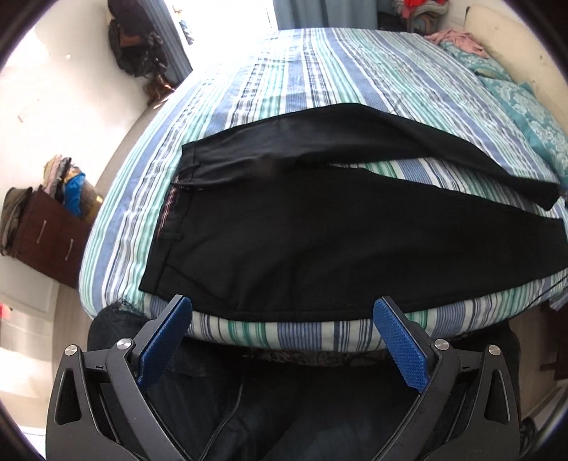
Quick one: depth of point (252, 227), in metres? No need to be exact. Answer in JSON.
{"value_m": 0.30}
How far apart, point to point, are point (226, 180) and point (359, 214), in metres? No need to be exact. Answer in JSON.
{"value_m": 0.21}
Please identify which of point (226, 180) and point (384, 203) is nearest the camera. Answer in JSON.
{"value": "point (384, 203)"}
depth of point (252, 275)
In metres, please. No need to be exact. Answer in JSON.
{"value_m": 0.27}
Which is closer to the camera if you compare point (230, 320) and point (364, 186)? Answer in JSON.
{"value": "point (230, 320)"}
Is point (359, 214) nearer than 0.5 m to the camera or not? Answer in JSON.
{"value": true}
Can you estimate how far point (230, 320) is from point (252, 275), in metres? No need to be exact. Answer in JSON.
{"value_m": 0.06}
